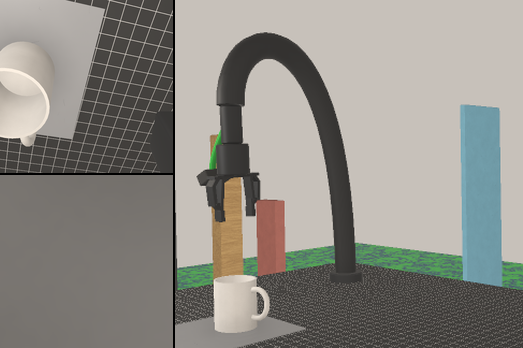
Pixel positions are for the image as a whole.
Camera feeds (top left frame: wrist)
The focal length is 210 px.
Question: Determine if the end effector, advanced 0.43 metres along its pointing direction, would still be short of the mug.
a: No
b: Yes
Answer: a

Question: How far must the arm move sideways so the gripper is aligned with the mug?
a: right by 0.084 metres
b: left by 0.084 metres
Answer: b

